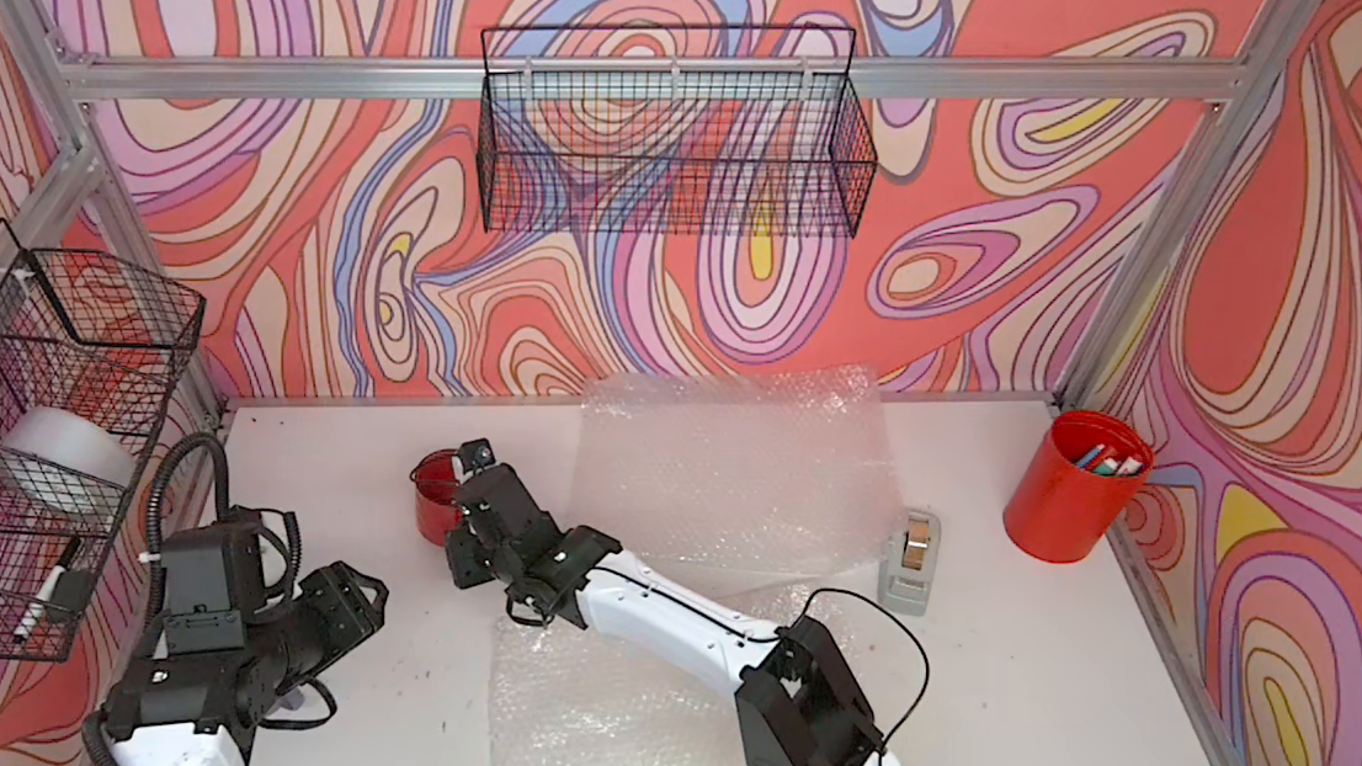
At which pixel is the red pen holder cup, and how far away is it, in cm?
(1069, 501), 98.8 cm
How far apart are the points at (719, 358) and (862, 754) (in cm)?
65.6
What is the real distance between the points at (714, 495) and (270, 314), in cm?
60.9
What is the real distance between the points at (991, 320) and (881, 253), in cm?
19.9
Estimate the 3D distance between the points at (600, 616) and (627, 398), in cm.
49.4
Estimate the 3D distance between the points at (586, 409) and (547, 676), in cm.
38.7
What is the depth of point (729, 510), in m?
1.098
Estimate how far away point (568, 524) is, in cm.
109.7
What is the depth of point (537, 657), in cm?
97.9
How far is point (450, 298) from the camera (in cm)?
114.5
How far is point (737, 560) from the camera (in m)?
1.054
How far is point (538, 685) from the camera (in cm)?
95.8
